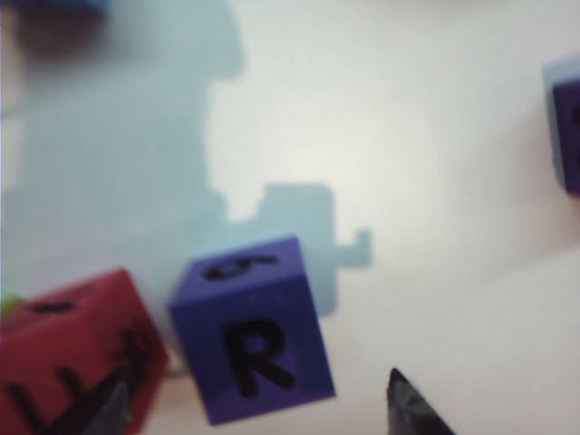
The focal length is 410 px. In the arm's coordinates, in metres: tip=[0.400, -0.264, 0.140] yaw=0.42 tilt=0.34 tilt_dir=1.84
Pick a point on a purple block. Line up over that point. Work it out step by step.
Purple block: pixel (242, 307)
Spot straight below the gripper: (263, 301)
Gap right in the picture ≈ -0.008 m
Gap up in the picture ≈ -0.002 m
Picture right, in the arm's axes = (cos(yaw), sin(yaw)) = (cos(0.42), sin(0.42)) = (0.913, 0.408)
Picture up, in the arm's axes = (-sin(yaw), cos(yaw)) = (-0.408, 0.913)
Move = gap right × picture right + gap up × picture up = -0.008 × (0.913, 0.408) + (-0.002) × (-0.408, 0.913) = (-0.006, -0.005) m
Goal = tip + move = (0.400, -0.264) + (-0.006, -0.005) = (0.394, -0.269) m
Length of the move = √((-0.006)² + (-0.005)²) = 0.008 m
Lined up to begin with (within 0.02 m)? 0.008 < 0.02, so yes
